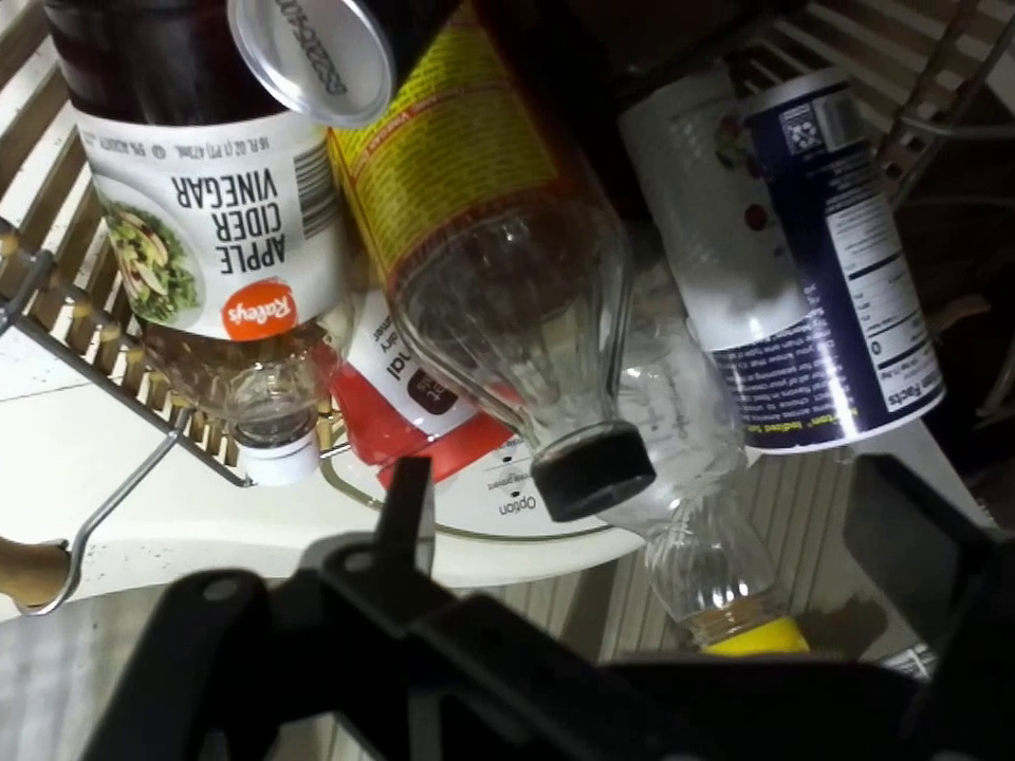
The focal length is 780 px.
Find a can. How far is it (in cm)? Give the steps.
Location: (835, 382)
Edges: (747, 103), (850, 441)
Apparent span = sqrt((850 - 747)**2 + (441 - 103)**2) = 353 px
True span ~ 13.5 cm
Distance from the camera = focal length * true span / apparent span = 780 * 13.5 / 353 = 29.8 cm
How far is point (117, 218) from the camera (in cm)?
22.3
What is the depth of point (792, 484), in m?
0.870
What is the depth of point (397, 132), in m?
0.210
